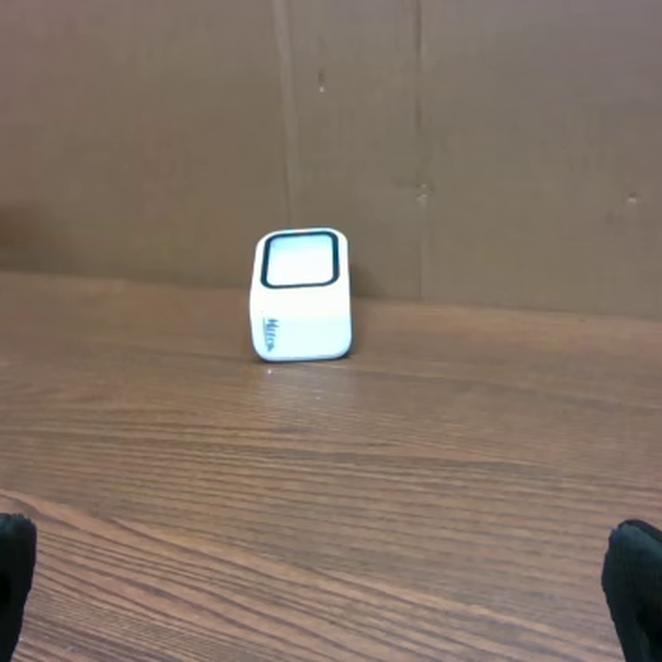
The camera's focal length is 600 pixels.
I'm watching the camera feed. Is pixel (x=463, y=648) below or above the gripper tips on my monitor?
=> below
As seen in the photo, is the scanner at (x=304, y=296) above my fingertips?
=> yes
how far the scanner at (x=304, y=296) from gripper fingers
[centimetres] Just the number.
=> 44
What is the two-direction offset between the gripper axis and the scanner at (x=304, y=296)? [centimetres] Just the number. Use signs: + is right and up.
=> (-2, -12)
